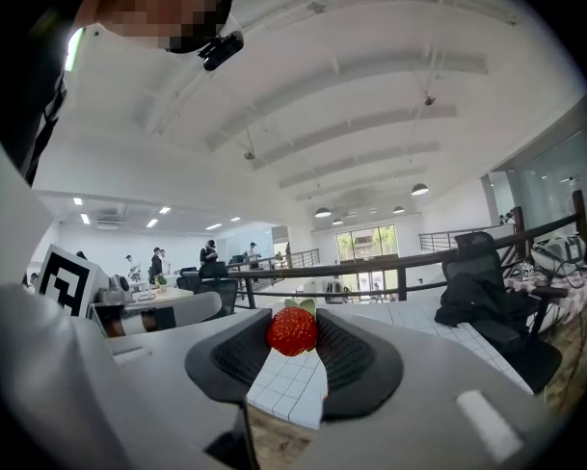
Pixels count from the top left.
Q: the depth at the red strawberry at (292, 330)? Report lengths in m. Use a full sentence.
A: The red strawberry at (292, 330) appears at a camera distance of 0.08 m.
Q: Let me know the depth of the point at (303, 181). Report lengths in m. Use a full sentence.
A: The range from the camera to the point at (303, 181) is 4.92 m.
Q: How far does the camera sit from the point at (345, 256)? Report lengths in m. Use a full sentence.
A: The point at (345, 256) is at a depth of 6.45 m.
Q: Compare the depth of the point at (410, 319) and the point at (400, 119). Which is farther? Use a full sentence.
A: Of the point at (410, 319) and the point at (400, 119), the one sitting further away is the point at (400, 119).
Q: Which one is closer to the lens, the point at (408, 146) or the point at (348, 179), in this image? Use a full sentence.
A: Looking at the point at (408, 146) and the point at (348, 179), the camera sits closer to the point at (408, 146).
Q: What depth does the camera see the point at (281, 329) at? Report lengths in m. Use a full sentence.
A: In camera coordinates, the point at (281, 329) has a depth of 0.08 m.
